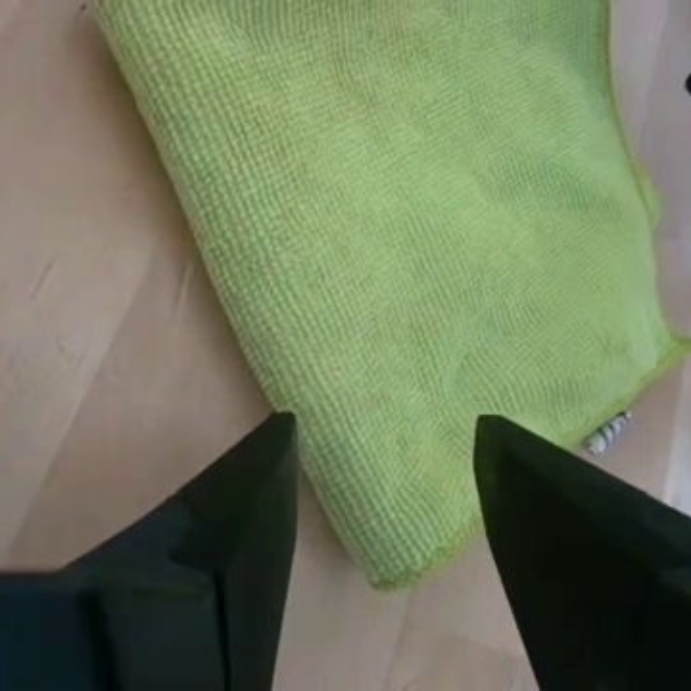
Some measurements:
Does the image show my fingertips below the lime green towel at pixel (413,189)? Yes.
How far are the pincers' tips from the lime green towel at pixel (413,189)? The gap is 0.077 meters.
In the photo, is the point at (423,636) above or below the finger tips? In the photo, the point at (423,636) is below the finger tips.
